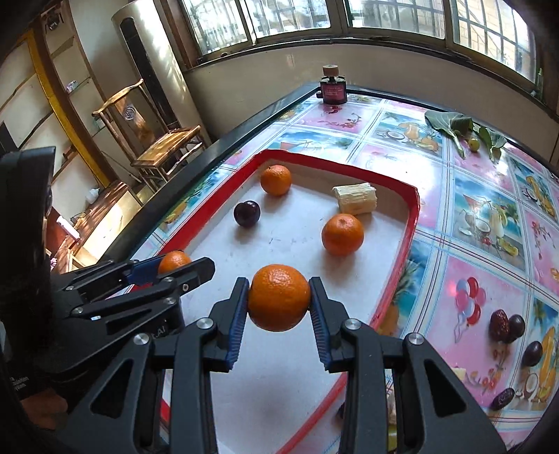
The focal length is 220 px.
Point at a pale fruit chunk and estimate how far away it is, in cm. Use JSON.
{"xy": [356, 199], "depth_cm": 19.0}
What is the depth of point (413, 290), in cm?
15.2
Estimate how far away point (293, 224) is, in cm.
21.9
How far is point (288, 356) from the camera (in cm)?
14.5
